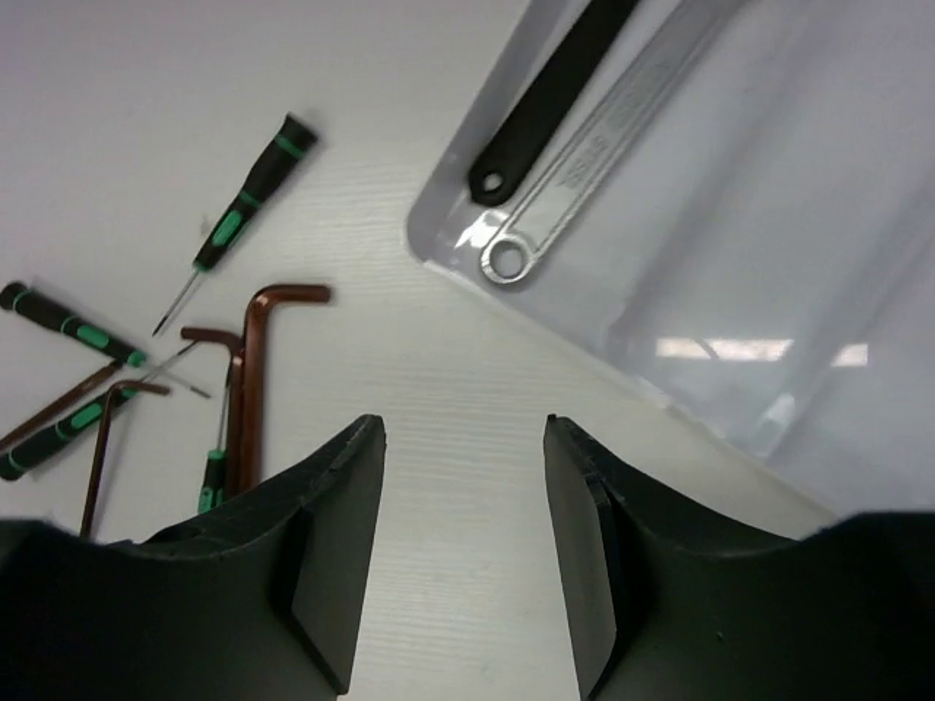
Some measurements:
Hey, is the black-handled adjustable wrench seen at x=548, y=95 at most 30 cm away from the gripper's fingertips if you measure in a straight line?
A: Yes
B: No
A: Yes
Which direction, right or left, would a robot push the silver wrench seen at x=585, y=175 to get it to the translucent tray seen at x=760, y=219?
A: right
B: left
A: right
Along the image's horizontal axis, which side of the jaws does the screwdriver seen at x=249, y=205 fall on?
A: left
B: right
A: left
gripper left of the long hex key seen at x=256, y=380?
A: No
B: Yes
A: No
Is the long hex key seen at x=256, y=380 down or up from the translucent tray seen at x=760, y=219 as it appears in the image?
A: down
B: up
A: down
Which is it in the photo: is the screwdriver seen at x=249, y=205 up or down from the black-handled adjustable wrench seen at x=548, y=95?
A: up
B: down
B: down
